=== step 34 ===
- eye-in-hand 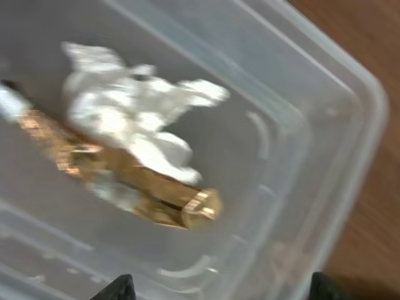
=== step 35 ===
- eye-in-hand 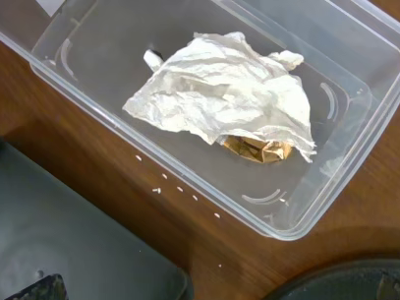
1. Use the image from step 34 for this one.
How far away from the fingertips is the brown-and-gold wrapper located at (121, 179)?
0.139m
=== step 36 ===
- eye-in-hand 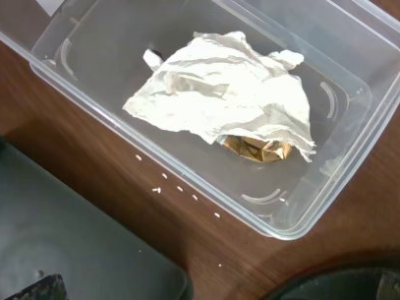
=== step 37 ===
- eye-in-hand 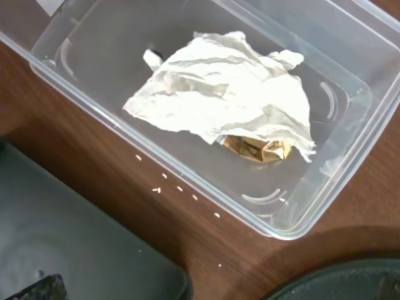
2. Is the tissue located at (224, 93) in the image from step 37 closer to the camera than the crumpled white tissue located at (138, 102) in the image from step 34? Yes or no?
no
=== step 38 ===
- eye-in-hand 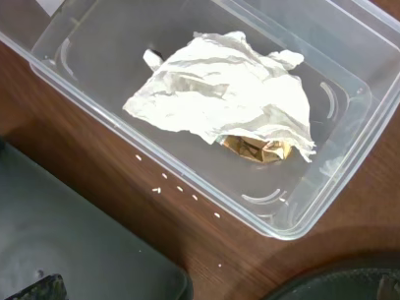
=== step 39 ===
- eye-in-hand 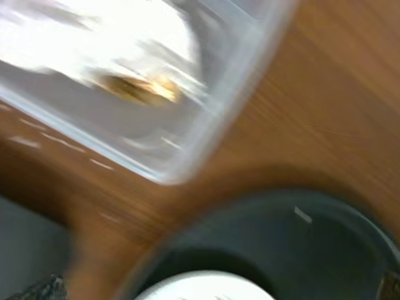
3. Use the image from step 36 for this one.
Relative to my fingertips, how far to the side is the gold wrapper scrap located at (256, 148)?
0.029m to the right
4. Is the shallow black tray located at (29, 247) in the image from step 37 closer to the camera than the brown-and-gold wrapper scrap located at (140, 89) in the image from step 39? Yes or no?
no
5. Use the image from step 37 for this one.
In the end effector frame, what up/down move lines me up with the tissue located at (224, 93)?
0.013m up
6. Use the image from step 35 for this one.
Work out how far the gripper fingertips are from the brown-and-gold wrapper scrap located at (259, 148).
0.215m
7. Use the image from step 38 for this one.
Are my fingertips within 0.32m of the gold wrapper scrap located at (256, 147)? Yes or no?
yes
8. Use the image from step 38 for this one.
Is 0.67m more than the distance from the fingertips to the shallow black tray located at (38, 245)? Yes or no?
yes
